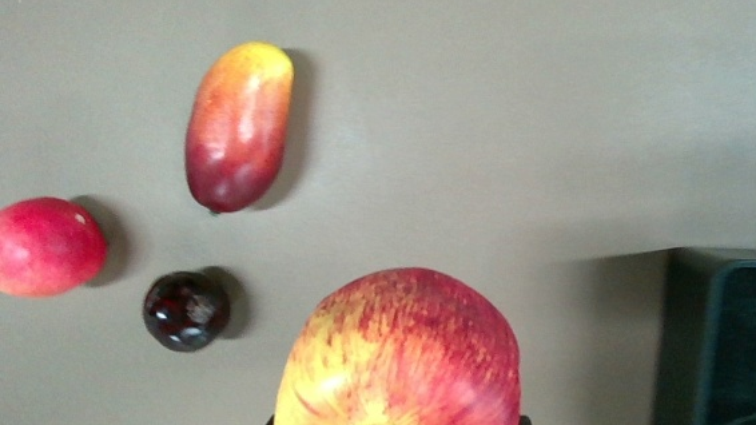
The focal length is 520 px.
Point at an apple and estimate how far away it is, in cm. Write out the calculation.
Position in the image: (396, 420)
Edge pixels: (279, 389), (517, 424)
Apparent span = √((517 - 279)² + (424 - 389)²) = 241 px
Physical span ≈ 6.0 cm
Distance = focal length × physical span / apparent span = 520 × 6.0 / 241 = 12.9 cm
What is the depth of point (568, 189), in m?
0.371
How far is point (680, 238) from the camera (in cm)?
36.8
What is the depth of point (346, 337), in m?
0.125
